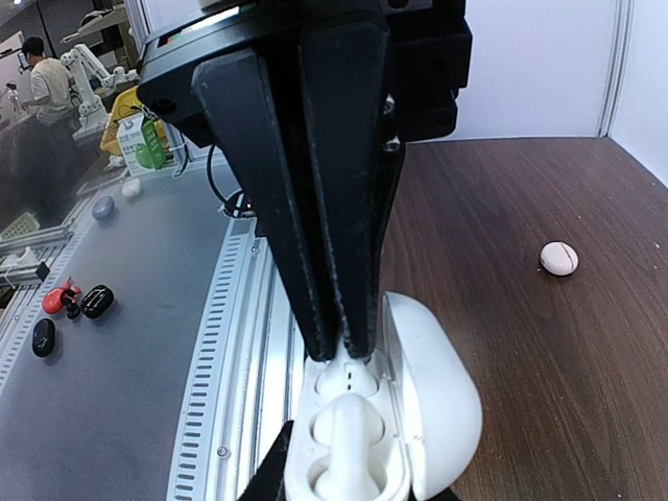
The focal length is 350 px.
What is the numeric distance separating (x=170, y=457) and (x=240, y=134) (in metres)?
0.332

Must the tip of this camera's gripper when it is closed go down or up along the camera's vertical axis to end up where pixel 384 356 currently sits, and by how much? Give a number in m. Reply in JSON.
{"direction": "up", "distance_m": 0.028}

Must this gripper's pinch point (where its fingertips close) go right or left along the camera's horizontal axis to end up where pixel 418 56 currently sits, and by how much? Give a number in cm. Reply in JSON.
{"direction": "right", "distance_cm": 2.3}

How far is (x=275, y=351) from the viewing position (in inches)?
14.10

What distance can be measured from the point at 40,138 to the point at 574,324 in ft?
5.216

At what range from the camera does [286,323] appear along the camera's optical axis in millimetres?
384

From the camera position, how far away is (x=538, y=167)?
568 millimetres

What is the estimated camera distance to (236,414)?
1.002ft

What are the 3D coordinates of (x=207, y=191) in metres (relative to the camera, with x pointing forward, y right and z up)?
(0.619, -0.244, 0.105)

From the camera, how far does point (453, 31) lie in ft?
0.289

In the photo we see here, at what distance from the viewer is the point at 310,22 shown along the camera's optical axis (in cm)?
7.0

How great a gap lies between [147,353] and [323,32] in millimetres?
412

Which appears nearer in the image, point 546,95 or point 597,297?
point 597,297

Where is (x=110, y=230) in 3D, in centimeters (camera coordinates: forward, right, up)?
(57.8, -43.6, 3.5)

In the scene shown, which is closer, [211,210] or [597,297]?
[597,297]

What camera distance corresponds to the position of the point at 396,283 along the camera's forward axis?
0.411 meters

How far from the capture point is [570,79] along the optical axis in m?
0.617

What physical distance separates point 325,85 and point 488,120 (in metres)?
0.739

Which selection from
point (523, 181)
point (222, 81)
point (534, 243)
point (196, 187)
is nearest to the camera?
point (222, 81)

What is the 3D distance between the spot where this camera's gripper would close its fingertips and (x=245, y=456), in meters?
0.241

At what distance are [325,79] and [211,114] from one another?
0.091 ft

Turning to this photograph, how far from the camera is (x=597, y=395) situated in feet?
0.868

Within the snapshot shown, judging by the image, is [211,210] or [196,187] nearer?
[211,210]

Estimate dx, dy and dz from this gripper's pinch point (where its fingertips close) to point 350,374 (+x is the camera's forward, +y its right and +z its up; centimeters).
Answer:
(-1.3, 0.1, 2.5)

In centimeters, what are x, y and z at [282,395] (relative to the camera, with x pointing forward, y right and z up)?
(31.9, -5.5, -14.1)

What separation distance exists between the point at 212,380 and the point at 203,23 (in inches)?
13.31

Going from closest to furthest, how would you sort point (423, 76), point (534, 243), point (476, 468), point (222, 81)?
point (222, 81), point (423, 76), point (476, 468), point (534, 243)
